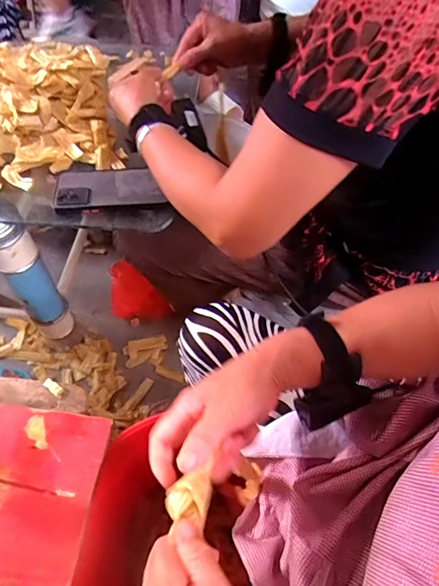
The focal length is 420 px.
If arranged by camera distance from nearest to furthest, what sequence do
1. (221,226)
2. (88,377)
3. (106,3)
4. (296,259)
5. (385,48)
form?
(385,48), (221,226), (296,259), (88,377), (106,3)

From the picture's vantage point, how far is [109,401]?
2.880ft

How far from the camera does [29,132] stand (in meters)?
0.667

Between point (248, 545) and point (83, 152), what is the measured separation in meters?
0.578

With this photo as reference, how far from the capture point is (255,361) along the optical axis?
0.355 metres

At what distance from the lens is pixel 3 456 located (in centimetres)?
42.5

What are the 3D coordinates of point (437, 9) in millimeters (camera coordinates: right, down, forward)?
(142, -184, 289)

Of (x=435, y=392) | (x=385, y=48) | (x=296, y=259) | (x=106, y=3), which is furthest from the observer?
(x=106, y=3)

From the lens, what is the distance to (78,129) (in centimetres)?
67.0

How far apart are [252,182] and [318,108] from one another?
3.40 inches

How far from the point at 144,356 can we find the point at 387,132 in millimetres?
734

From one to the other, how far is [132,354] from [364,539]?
27.42 inches

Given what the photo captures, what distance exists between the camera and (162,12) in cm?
121.9

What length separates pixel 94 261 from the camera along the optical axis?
3.681ft

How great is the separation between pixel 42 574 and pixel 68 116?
62.2 cm

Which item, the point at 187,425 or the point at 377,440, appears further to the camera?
the point at 377,440

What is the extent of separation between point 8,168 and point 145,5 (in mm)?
780

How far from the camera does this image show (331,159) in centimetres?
35.4

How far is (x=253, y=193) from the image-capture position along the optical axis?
0.404m

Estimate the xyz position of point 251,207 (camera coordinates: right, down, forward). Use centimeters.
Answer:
(3.1, -8.2, 41.5)

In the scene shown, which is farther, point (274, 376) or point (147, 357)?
point (147, 357)

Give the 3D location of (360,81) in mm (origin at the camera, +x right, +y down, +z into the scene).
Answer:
(103, -153, 318)

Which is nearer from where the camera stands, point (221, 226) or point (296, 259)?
point (221, 226)
